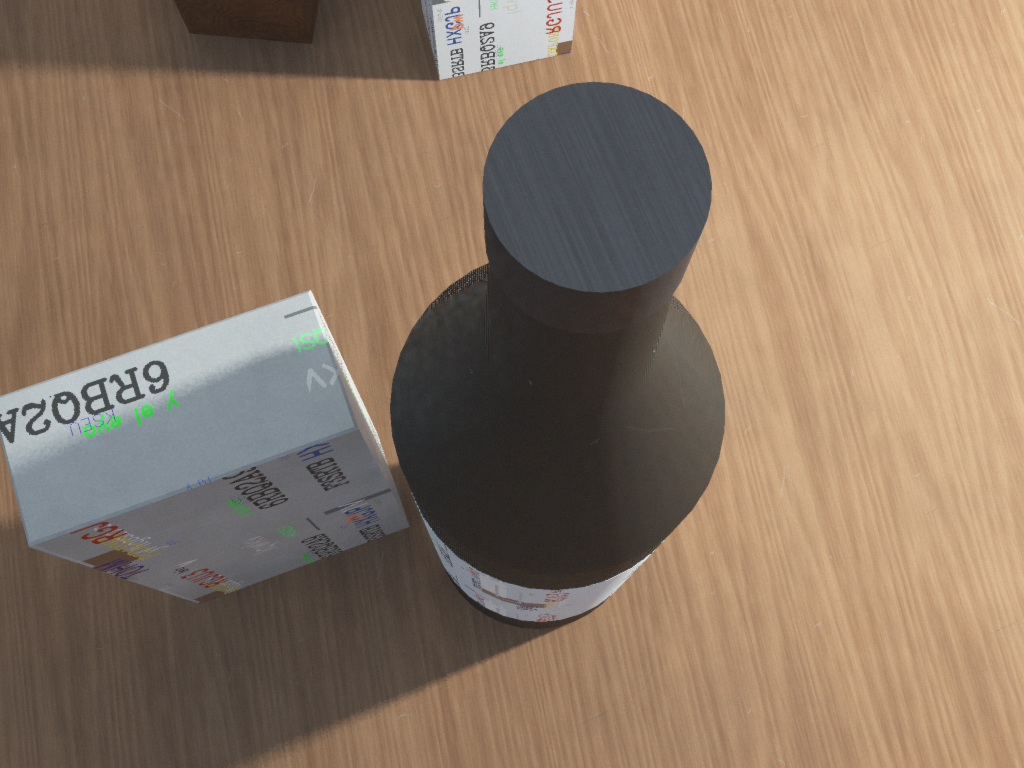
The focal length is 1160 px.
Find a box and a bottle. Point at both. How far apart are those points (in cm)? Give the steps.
Box: at (203, 456), depth ≈ 28.2 cm
Bottle: at (565, 362), depth ≈ 17.9 cm
Difference across the image ≈ 8.6 cm
Depth difference = 28.2 - 17.9 = 10.3 cm
Distance = √(difference across the image² + depth difference²) = √(8.6² + 10.3²) = 13.4 cm
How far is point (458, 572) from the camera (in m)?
0.335
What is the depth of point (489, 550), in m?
0.250
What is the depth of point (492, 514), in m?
0.239
